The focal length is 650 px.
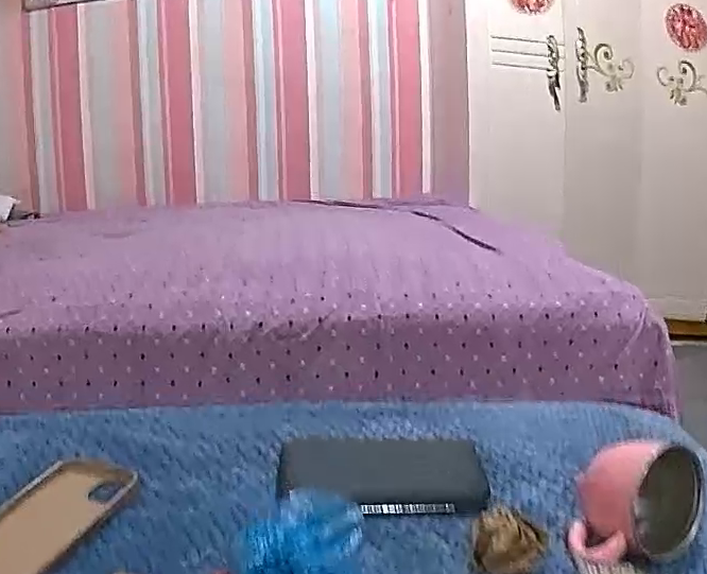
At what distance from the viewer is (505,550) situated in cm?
35.9

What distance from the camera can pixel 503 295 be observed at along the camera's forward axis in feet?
3.861

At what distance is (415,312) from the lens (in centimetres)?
112.6

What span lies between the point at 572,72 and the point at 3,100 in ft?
8.291

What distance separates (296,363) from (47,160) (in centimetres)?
233.3

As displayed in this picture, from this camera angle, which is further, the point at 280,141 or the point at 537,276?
the point at 280,141

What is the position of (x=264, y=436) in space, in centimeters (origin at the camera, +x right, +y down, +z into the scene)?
(-7.2, 12.2, 52.3)

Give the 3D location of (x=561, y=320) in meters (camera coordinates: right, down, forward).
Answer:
(0.375, 0.050, 1.147)

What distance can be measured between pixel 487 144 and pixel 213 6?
4.563ft

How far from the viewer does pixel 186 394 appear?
1084 millimetres

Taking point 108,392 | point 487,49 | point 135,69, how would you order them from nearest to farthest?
point 108,392 < point 487,49 < point 135,69

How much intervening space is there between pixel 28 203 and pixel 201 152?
0.875 metres

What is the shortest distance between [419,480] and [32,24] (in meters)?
3.063

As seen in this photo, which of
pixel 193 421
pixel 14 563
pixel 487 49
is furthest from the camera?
pixel 487 49

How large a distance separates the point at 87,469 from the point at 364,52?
2.788 metres

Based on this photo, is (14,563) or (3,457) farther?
(3,457)

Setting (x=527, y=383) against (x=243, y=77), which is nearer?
(x=527, y=383)

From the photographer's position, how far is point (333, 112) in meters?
2.989

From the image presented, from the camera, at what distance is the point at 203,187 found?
298.6 centimetres

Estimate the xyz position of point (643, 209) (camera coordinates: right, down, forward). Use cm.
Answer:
(123.4, -37.0, 260.0)

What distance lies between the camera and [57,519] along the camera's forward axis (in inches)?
15.67

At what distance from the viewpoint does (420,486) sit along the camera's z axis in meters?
0.452

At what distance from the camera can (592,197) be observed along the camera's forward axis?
256.8 centimetres
